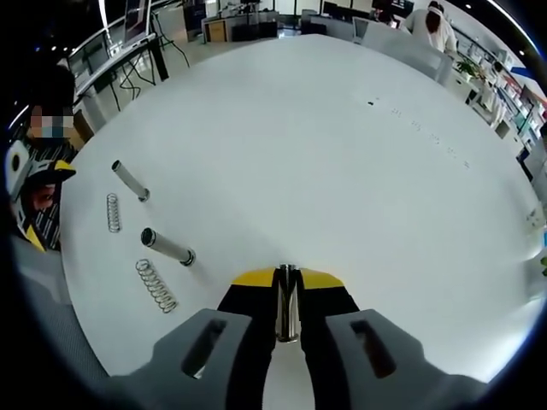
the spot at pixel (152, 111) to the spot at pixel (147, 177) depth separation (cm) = 8.8
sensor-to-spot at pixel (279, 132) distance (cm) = 22.7
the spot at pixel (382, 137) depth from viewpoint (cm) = 23.2
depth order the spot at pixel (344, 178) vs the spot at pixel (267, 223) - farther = spot at pixel (344, 178)
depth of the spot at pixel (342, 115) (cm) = 25.7
